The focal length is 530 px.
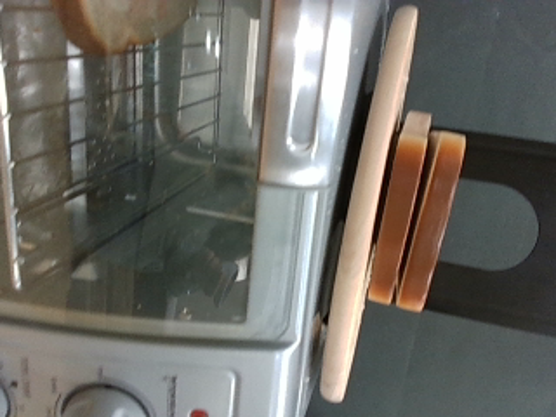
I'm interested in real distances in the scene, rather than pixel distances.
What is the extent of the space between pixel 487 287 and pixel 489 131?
0.693 feet

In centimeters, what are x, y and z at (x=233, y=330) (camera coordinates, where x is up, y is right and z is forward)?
(-5.1, -2.1, 21.6)

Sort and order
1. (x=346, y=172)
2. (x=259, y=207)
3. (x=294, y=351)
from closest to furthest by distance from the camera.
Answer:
(x=259, y=207)
(x=294, y=351)
(x=346, y=172)

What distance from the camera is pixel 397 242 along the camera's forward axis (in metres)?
0.244

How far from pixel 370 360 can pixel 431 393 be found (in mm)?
73

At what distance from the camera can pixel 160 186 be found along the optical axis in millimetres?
362

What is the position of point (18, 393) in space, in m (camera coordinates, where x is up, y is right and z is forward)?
(-0.079, -0.112, 0.224)

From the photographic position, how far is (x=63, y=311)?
0.706ft

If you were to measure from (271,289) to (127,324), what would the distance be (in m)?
0.060

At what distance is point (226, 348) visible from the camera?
214mm

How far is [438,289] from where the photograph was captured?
1.106 feet

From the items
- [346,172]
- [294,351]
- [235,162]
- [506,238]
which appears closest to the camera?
[294,351]

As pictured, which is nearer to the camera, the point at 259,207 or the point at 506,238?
the point at 259,207

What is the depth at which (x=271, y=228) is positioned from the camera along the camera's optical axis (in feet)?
0.666

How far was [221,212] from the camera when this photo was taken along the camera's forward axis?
32.8 centimetres

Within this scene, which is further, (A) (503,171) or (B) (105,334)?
(A) (503,171)

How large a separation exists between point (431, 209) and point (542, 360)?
1.253 feet

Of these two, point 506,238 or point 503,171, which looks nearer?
point 503,171

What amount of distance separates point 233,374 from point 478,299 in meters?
0.182

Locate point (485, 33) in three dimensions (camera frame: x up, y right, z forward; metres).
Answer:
(0.151, 0.174, 0.469)

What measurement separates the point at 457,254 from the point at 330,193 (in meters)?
0.354

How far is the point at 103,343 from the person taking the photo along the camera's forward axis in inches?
8.41

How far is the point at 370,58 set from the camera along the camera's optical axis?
0.873ft
